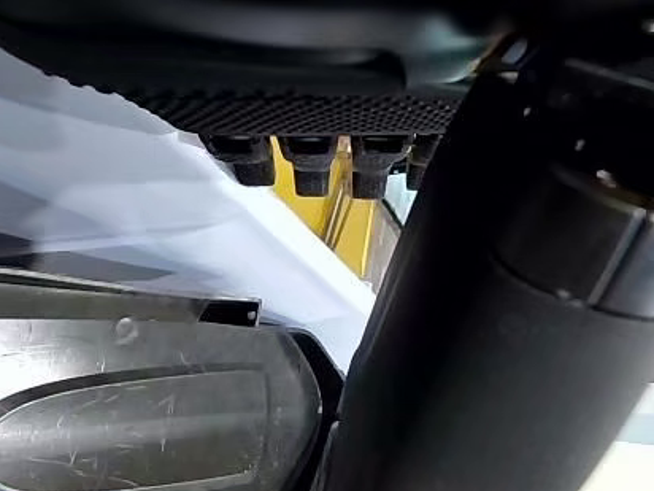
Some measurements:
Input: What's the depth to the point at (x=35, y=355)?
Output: about 218 millimetres
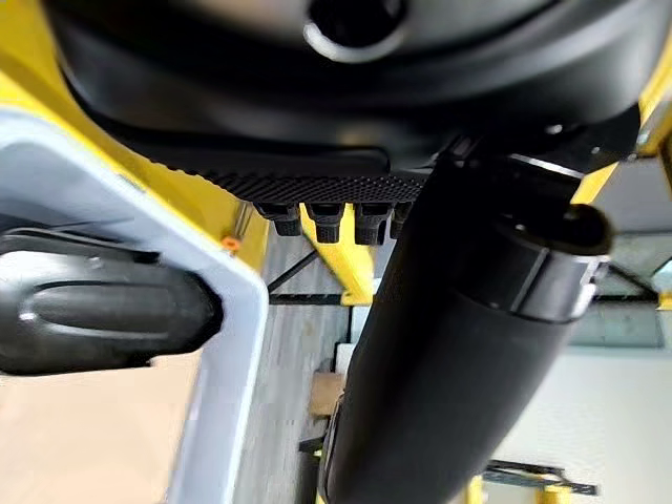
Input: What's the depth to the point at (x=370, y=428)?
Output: about 82 millimetres
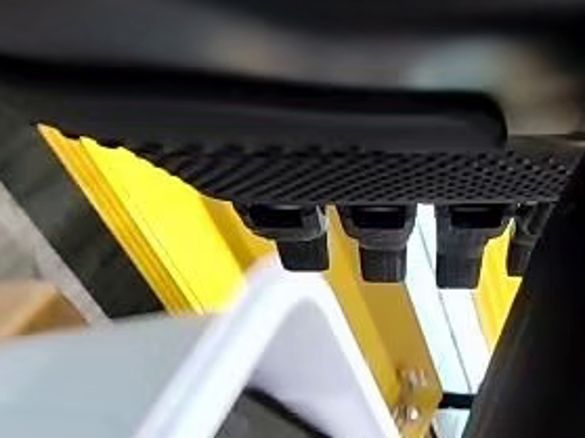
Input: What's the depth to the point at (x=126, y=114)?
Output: about 69 millimetres
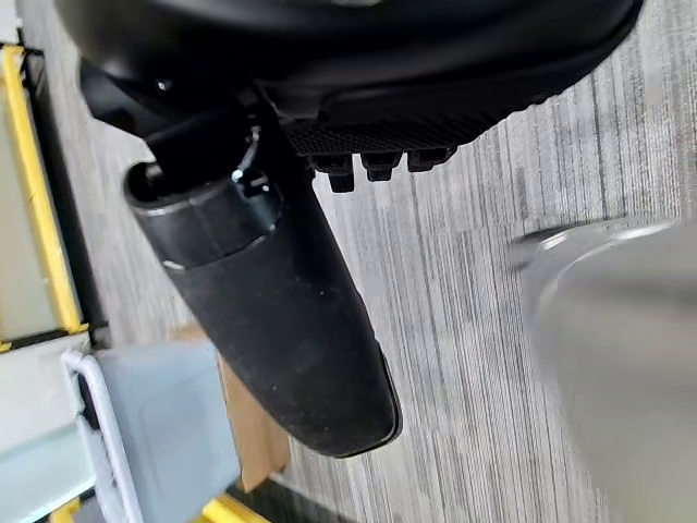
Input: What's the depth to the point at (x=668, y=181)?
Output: about 449 millimetres
